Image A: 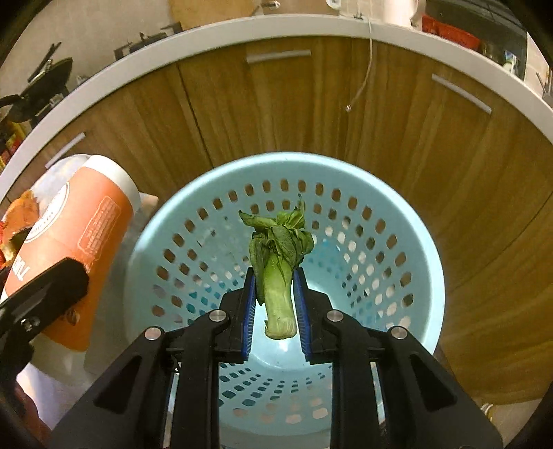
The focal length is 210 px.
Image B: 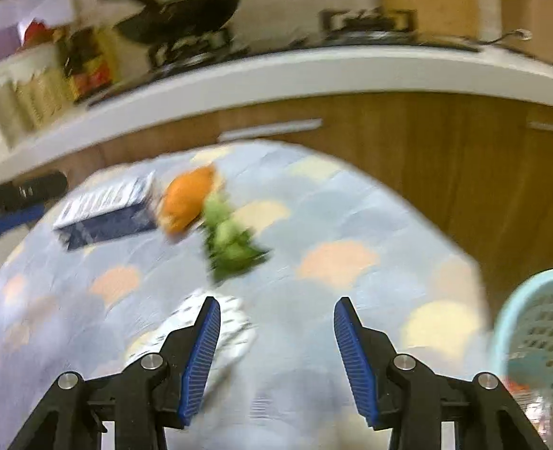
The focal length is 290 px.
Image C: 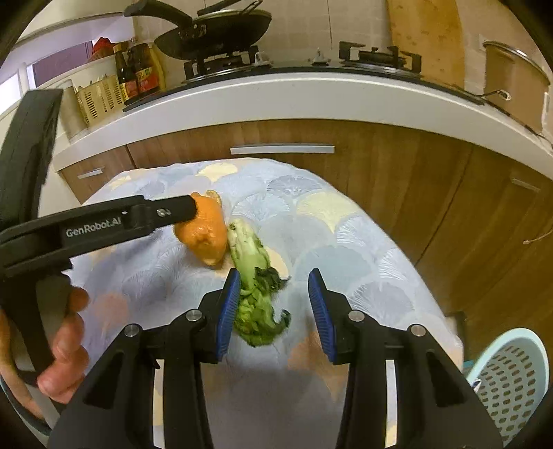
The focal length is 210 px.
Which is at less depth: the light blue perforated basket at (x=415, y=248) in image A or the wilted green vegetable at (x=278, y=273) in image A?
the wilted green vegetable
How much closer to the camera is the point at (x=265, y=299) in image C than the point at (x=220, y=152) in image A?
34.4 centimetres
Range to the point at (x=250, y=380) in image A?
about 20.4 centimetres
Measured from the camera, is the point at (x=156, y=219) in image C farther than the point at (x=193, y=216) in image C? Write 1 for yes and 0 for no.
0
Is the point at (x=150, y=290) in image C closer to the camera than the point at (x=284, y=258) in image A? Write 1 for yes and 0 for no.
0
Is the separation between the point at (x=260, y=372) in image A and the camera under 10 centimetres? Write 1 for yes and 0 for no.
0
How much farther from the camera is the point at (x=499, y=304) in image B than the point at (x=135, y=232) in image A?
42.9 centimetres
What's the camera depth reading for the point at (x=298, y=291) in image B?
about 20.2 centimetres
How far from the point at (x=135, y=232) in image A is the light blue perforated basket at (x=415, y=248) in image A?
about 28.1 centimetres
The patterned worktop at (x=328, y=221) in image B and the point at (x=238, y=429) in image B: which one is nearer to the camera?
the point at (x=238, y=429) in image B
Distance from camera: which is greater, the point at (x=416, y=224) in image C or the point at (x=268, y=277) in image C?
the point at (x=416, y=224) in image C
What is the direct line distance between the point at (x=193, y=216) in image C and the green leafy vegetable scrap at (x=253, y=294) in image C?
about 7.0 centimetres
